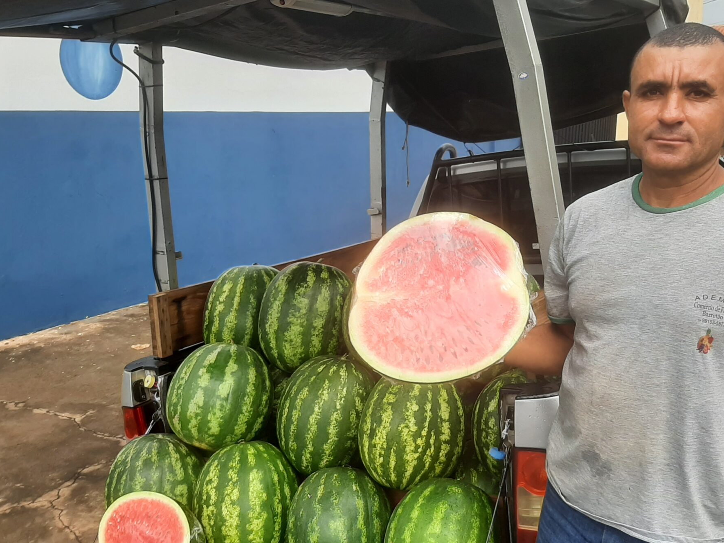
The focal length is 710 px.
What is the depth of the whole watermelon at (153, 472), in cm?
275.6
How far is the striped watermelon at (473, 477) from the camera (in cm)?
268.9
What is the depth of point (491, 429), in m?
2.641
